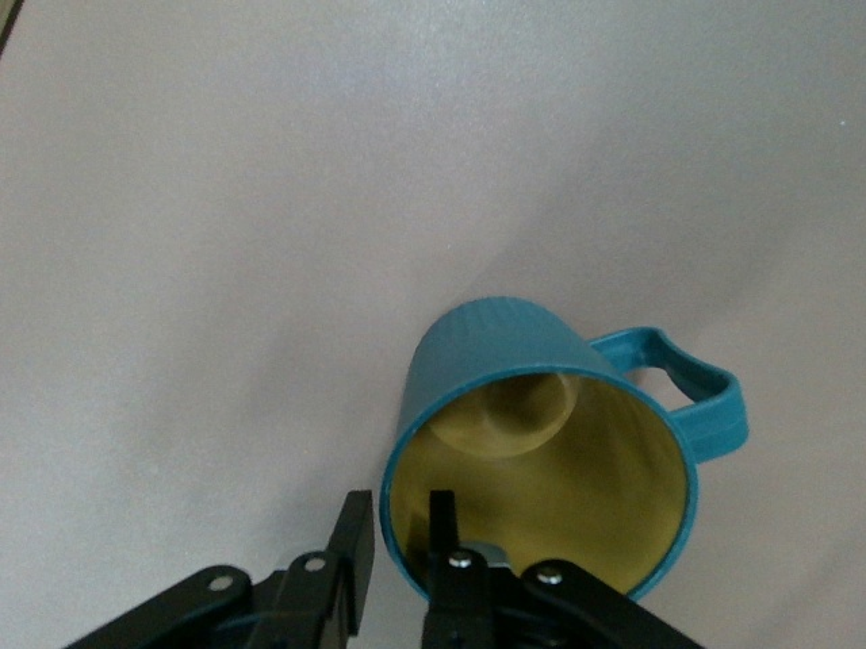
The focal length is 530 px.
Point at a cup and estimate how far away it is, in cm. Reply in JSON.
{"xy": [605, 479], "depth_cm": 17.1}
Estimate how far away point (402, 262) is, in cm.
20.6
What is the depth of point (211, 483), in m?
0.23
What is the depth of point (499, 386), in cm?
20.5
